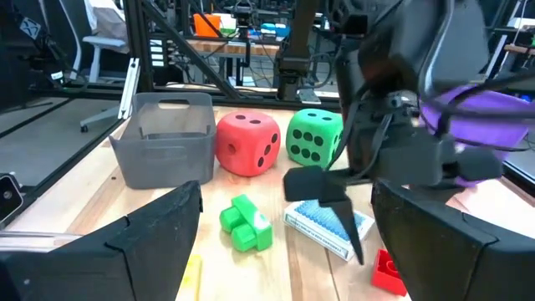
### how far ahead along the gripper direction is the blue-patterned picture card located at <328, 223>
The blue-patterned picture card located at <328, 223> is 17.1 cm ahead.

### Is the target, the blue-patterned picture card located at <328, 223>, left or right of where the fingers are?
It's right for the blue-patterned picture card located at <328, 223>.

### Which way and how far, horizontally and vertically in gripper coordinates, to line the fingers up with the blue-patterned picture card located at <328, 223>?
Aligning the claw with the blue-patterned picture card located at <328, 223> in gripper coordinates takes 6.2 cm right and 13.9 cm down.

